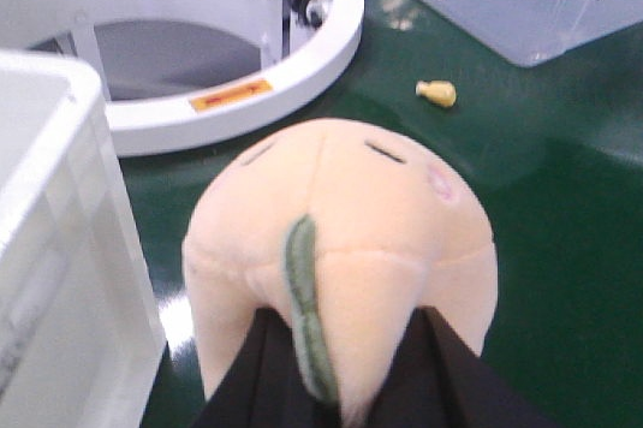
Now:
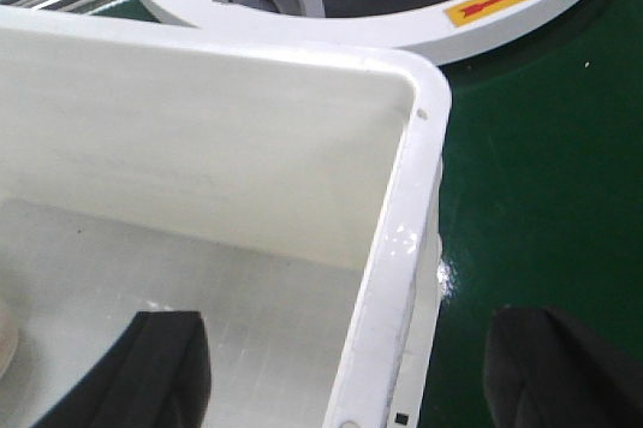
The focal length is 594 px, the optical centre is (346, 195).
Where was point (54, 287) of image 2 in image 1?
out of view
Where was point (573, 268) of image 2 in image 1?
hidden
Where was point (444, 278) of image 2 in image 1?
[171, 328]
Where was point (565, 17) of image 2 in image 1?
[298, 115]
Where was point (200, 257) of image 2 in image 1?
out of view
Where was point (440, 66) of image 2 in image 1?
[190, 149]
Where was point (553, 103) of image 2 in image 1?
hidden
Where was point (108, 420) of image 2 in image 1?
on the gripper
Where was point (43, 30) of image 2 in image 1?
out of view
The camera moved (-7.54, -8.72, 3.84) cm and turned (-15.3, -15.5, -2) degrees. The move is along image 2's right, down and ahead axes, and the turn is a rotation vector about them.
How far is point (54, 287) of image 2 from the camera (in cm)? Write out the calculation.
Same point in image 1: out of view, so can't triangulate
Depth ≈ 45.5 cm
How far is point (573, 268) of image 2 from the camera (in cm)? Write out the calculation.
Same point in image 1: hidden, so can't triangulate
Depth ≈ 42.1 cm
